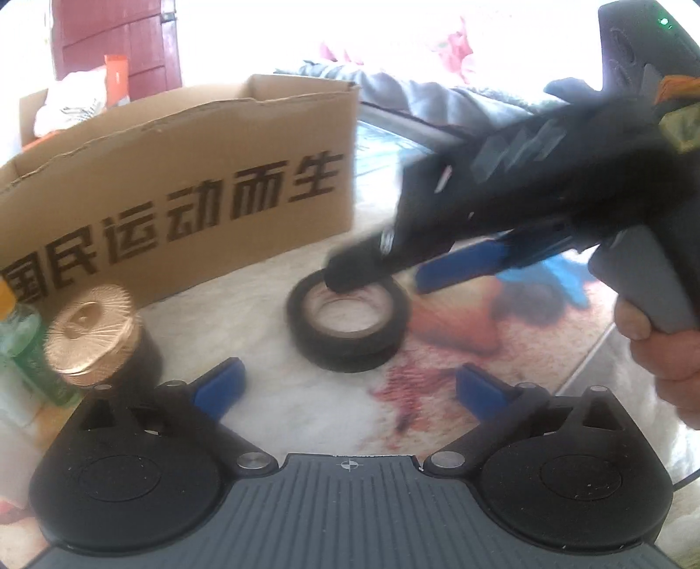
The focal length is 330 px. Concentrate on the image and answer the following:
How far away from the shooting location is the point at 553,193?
0.07m

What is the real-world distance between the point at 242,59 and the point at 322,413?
2088 mm

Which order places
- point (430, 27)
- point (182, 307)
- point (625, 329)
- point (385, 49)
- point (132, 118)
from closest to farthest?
point (625, 329)
point (182, 307)
point (132, 118)
point (385, 49)
point (430, 27)

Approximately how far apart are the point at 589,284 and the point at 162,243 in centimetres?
29.9

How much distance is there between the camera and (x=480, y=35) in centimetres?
55.4

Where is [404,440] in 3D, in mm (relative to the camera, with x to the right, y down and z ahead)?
(22, 65, 128)

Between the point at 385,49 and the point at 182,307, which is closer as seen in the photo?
the point at 182,307

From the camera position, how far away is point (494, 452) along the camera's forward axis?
0.06m

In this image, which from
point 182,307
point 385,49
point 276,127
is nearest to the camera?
point 276,127

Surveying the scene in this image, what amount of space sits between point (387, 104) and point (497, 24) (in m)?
0.40

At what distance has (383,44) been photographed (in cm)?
76.6

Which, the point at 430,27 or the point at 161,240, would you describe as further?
the point at 430,27

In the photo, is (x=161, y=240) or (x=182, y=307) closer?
(x=161, y=240)

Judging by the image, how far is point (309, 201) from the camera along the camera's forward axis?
0.682 feet

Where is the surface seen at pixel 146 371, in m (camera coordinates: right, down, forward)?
(-0.099, 0.040, 0.132)

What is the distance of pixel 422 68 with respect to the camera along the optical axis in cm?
68.6

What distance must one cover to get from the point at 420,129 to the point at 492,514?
0.55m

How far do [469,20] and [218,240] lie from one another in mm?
811

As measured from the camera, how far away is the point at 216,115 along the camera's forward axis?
5.43 inches

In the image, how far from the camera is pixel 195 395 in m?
0.09

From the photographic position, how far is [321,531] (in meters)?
0.04

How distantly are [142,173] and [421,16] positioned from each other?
63.31 inches

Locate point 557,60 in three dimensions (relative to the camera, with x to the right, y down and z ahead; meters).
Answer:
(0.544, -0.604, 0.579)
